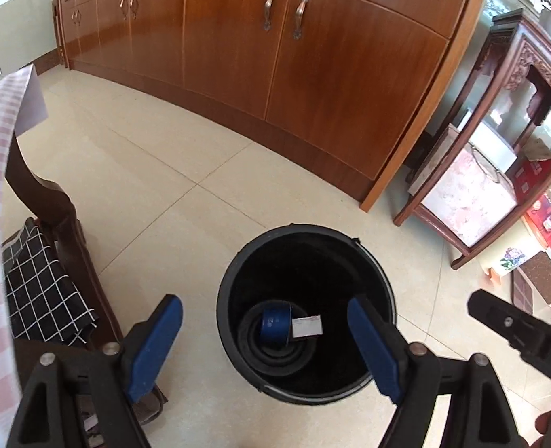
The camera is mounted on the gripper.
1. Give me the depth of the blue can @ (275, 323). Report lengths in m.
0.420 meters.
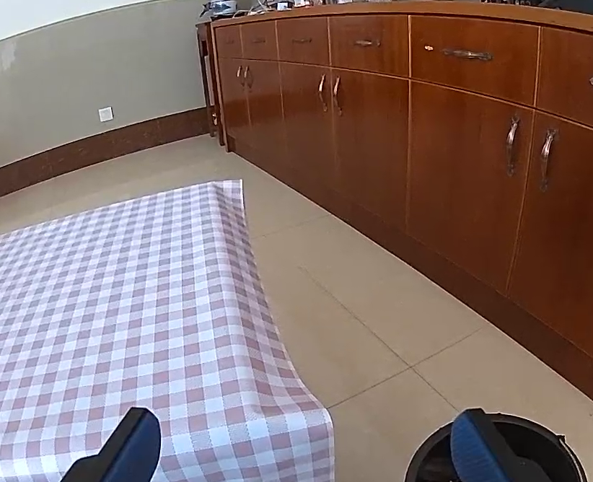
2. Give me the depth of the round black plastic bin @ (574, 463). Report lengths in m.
0.432 meters.
